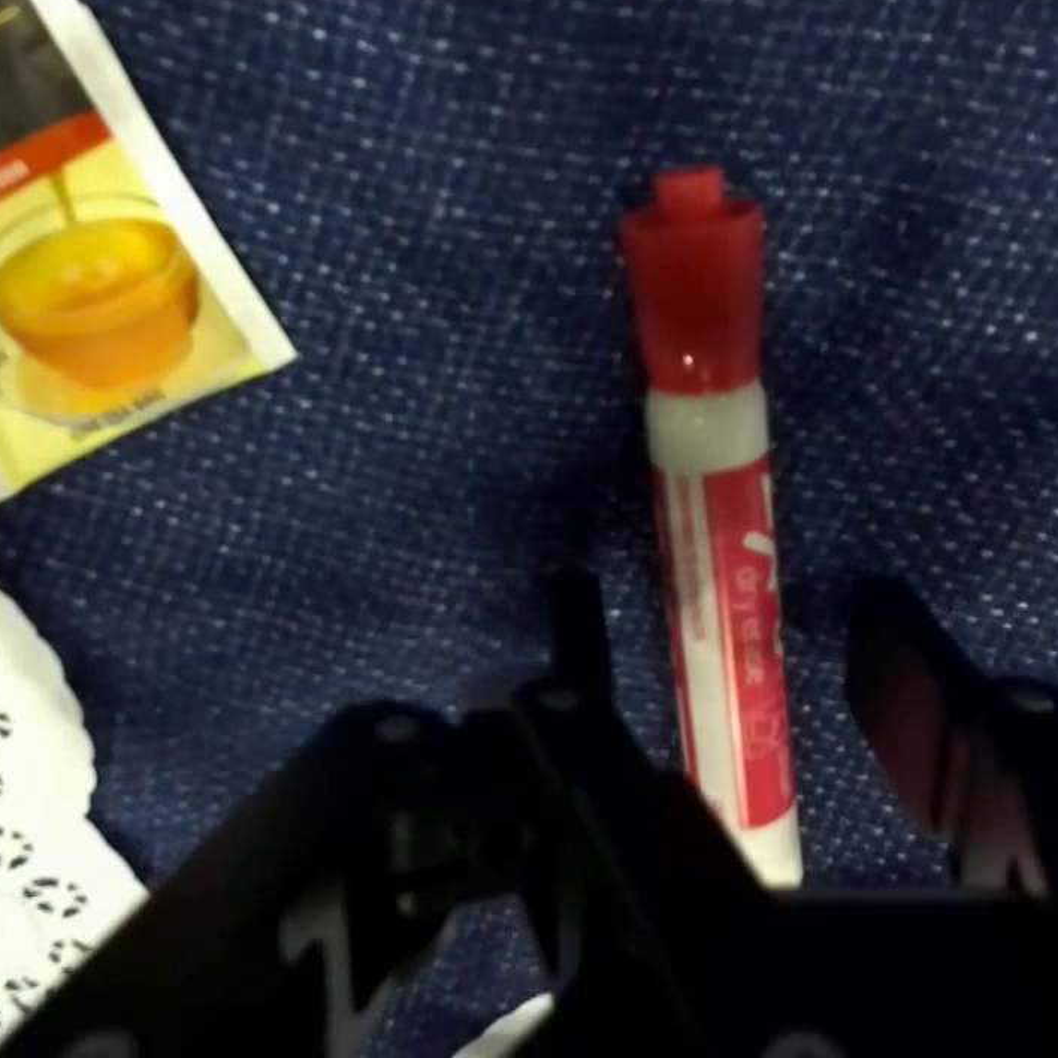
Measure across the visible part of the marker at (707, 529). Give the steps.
Actual span: about 1.6 cm
Edge pixels: (658, 533), (772, 525)
Apparent span = sqrt((772 - 658)^2 + (533 - 525)^2) = 114 px
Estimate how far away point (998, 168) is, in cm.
13.9
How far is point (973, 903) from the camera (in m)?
0.096
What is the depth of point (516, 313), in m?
0.149
